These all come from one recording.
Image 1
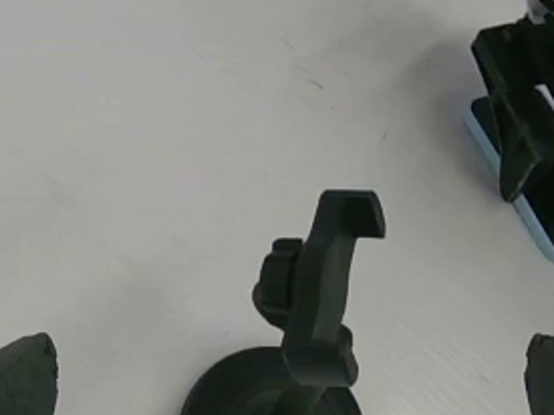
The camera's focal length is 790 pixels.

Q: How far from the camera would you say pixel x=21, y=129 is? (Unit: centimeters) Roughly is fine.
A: 55 cm.
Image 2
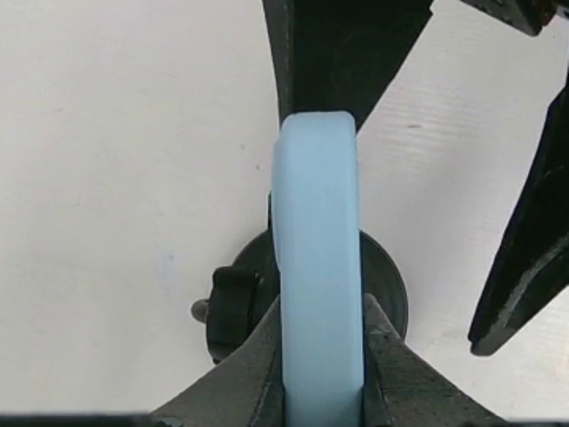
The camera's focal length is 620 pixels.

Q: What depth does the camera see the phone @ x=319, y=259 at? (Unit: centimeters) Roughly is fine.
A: 9 cm.
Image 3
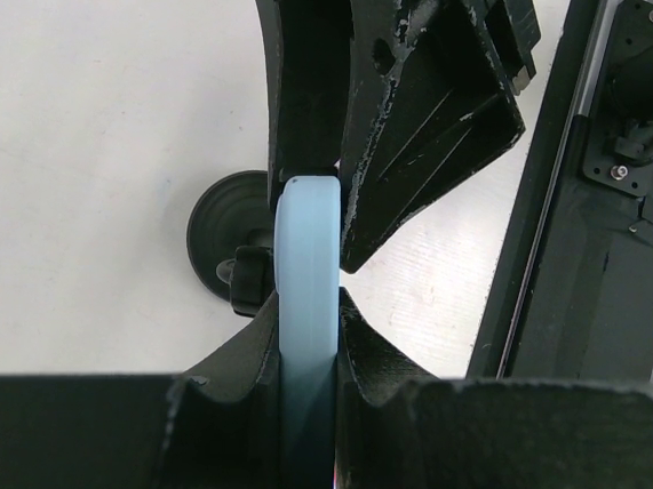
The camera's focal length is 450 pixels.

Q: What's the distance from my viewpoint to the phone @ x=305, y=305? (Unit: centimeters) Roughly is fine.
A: 9 cm.
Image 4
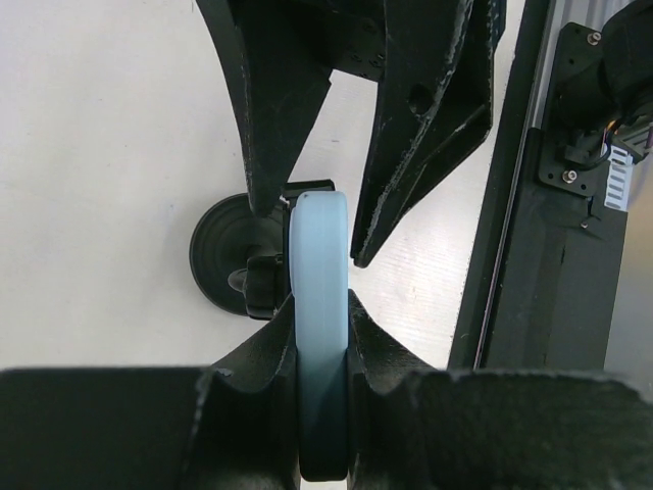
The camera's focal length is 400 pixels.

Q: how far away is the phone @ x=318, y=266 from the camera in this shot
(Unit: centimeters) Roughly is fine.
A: 9 cm.
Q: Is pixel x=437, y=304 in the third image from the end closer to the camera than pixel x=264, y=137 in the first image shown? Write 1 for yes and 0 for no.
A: 1
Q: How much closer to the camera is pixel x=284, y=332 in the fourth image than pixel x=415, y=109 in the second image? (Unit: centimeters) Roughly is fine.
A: 28 cm.
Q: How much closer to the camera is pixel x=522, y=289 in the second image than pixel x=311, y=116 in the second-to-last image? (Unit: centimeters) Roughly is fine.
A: 4 cm.
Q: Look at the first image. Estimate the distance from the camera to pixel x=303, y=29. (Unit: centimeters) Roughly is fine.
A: 65 cm.
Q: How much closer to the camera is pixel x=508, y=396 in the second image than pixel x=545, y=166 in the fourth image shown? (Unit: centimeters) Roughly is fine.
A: 8 cm.
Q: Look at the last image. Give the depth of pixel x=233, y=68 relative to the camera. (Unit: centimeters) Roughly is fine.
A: 15 cm.
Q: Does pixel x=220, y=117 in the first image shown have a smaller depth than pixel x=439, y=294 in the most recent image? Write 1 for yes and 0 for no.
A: 0
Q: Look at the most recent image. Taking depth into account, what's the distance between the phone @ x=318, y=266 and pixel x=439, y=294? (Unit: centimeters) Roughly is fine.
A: 34 cm.
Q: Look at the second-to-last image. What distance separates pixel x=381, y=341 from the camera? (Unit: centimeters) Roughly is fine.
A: 10 cm.
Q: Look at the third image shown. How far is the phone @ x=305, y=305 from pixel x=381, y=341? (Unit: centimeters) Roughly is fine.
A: 2 cm.
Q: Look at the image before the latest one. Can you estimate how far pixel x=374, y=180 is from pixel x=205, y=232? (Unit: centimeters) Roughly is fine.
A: 25 cm.
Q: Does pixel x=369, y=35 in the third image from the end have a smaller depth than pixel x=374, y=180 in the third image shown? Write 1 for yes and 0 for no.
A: 0
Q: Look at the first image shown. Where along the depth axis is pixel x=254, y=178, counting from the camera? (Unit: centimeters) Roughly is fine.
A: 56 cm.
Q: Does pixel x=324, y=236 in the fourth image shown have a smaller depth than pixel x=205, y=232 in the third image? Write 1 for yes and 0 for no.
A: 1
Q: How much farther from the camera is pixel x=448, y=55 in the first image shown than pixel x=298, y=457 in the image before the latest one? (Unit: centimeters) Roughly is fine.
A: 58 cm.
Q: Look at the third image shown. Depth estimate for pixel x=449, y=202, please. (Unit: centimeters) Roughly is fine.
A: 41 cm.
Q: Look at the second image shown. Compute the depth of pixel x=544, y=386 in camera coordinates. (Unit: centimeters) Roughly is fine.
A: 34 cm.
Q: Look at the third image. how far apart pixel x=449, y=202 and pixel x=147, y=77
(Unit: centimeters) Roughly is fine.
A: 29 cm.
